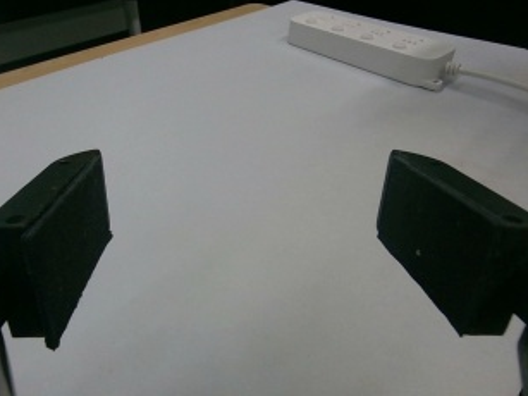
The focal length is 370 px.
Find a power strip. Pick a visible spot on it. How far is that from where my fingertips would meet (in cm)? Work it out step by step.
Where the fingertips would meet: at (251, 196), depth ≈ 11.2 cm
Power strip: at (370, 37), depth ≈ 44.4 cm
Ahead = object depth - fingertip depth = 44.4 - 11.2 = 33.2 cm
Right of the fingertips ≈ 17.2 cm
Down from the fingertips ≈ -18.4 cm
Distance = √(ahead² + right² + down²) = √(33.2² + 17.2² + (-18.4)²) = 41.7 cm
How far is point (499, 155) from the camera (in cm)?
31.2
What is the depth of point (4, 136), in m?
0.35
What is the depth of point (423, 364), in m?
0.18
